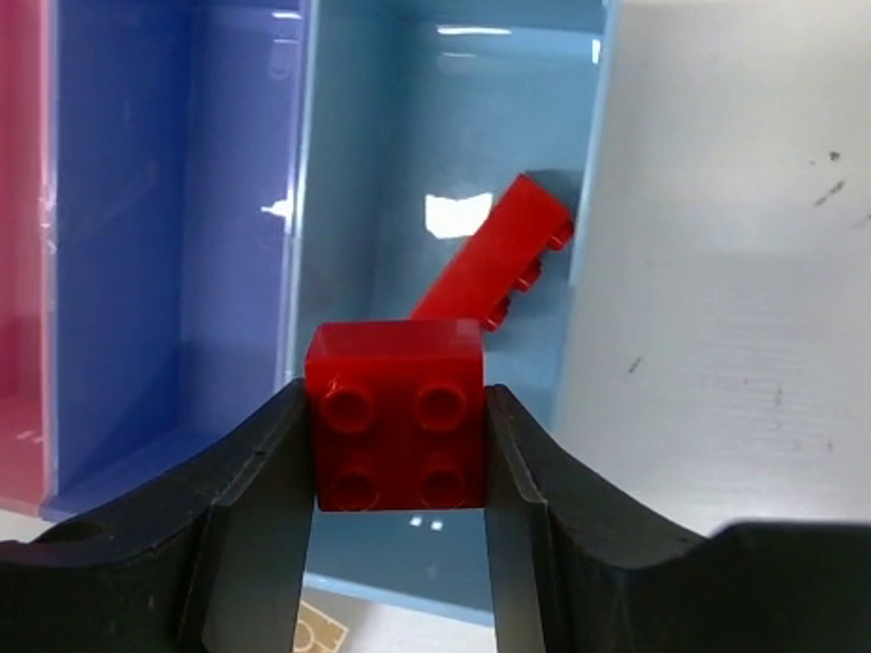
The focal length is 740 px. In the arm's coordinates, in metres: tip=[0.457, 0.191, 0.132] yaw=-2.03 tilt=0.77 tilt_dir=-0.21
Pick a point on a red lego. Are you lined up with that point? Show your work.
Red lego: at (394, 384)
Going straight down, the gripper lands at: (399, 400)
Offset right in the image ~ 0.005 m
Offset up in the image ~ 0.008 m
Image right, in the arm's axes = (cos(yaw), sin(yaw)) = (cos(-2.03), sin(-2.03)) = (-0.443, -0.896)
Image up, in the arm's axes = (-sin(yaw), cos(yaw)) = (0.896, -0.443)
Move = offset right * image right + offset up * image up = 0.005 * (-0.443, -0.896) + 0.008 * (0.896, -0.443) = (0.005, -0.008) m
New position = tip + move = (0.457, 0.191) + (0.005, -0.008) = (0.462, 0.183) m
Length of the move = sqrt(0.005**2 + (-0.008)**2) = 0.009 m
Lined up (within 0.02 m)? 0.009 < 0.02, so yes
